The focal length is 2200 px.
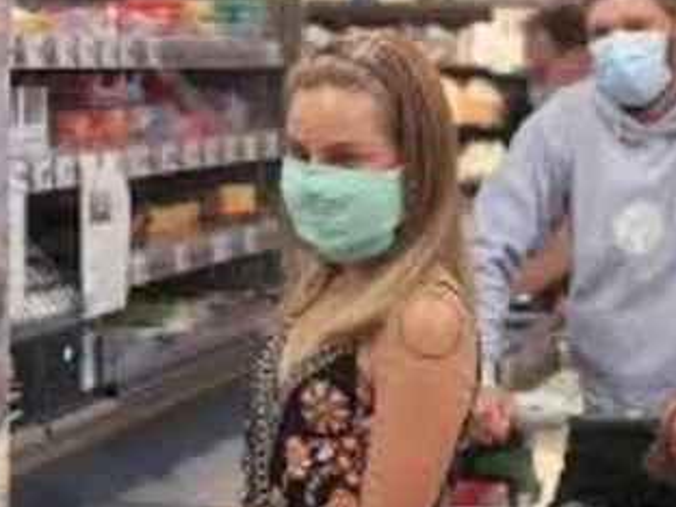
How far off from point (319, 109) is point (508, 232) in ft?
3.74

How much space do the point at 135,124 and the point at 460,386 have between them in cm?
275

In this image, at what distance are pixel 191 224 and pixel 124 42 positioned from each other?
0.73 metres

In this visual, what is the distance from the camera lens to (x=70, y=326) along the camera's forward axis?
4.56 m

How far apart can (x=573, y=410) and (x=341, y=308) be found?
123 centimetres

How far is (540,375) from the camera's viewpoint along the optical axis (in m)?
5.99

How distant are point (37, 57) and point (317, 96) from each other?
6.74 feet

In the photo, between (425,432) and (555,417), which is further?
(555,417)

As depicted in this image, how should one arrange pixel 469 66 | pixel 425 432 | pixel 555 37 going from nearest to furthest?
1. pixel 425 432
2. pixel 555 37
3. pixel 469 66

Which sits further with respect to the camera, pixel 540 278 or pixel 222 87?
pixel 222 87

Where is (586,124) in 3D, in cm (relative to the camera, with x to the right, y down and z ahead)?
(41, -21, 363)

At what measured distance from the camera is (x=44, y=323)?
4.48m

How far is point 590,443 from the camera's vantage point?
3690mm

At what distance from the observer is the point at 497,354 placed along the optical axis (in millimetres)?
3620

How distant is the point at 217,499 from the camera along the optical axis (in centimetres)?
440

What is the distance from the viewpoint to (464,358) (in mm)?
2484

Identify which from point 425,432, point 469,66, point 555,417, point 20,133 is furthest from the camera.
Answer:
point 469,66

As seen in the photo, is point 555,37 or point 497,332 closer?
point 497,332

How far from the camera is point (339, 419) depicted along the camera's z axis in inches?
98.8

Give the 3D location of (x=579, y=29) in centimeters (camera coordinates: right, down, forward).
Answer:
(64, -59, 585)

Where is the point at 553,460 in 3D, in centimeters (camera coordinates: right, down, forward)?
(66, 64, 677)

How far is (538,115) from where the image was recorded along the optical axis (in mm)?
3696

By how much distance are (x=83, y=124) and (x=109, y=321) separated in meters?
0.45
